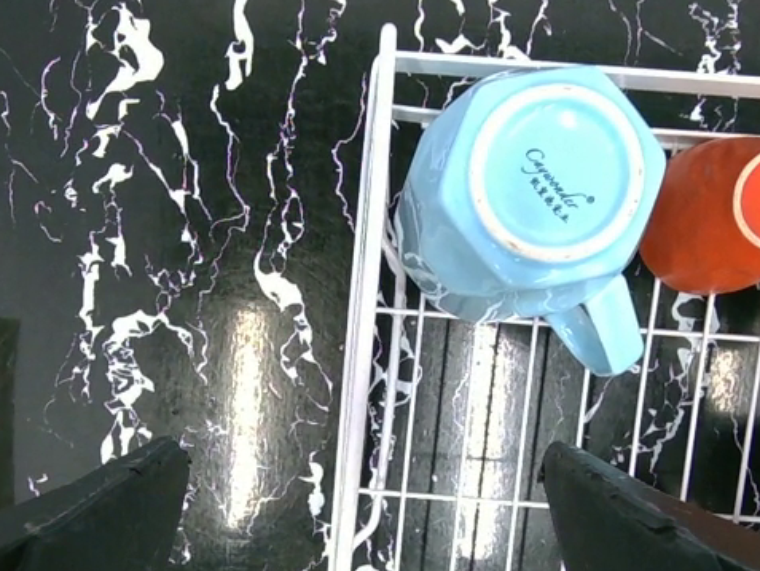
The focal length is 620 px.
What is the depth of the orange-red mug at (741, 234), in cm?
23.0
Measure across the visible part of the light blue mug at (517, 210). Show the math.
Physical span ≈ 7.3 cm
Edges: (402, 196), (642, 227)
Span in pixels = √((642 − 402)² + (227 − 196)²) = 242 px
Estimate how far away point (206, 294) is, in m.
0.324
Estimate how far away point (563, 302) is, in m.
0.190
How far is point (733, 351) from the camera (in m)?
0.325
